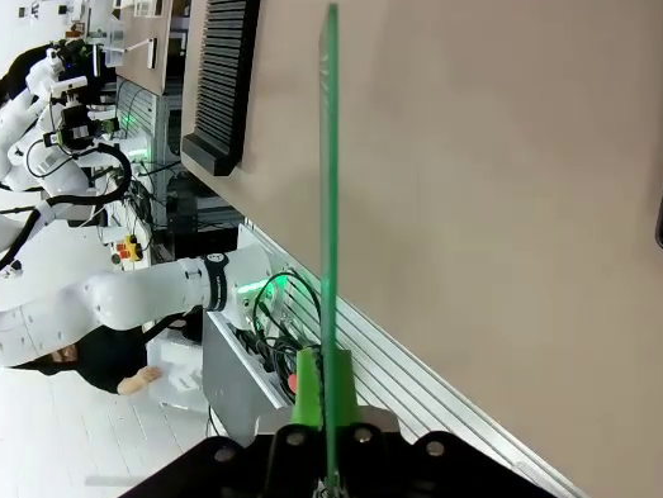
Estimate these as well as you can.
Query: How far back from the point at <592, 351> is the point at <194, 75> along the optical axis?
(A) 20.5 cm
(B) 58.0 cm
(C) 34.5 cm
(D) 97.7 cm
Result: B
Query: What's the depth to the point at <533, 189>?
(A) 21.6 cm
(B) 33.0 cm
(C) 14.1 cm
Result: B
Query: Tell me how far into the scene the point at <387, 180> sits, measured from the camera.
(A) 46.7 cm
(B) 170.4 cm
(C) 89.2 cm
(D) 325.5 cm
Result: A
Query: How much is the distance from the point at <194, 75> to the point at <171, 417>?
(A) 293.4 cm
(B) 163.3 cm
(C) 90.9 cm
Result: A
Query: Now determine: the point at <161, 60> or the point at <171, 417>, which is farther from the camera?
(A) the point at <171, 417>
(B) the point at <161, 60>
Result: A
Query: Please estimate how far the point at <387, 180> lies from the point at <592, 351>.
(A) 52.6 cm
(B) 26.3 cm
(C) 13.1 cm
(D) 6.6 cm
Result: B
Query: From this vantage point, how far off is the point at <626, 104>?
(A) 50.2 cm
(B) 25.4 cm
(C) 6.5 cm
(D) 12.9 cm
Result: B
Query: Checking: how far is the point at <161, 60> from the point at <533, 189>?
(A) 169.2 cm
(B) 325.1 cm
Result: A
